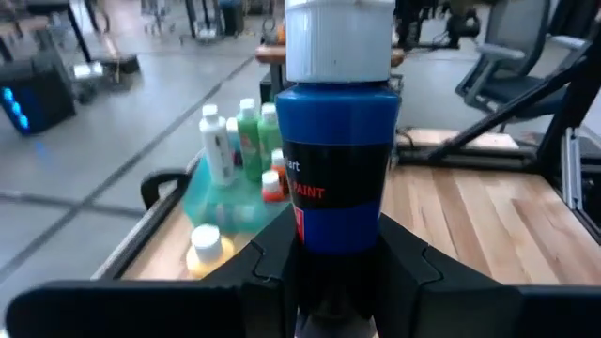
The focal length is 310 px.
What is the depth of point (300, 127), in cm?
6.9
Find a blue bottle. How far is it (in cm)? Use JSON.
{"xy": [336, 117], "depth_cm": 6.5}
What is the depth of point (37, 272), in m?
1.502
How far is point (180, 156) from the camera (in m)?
2.412
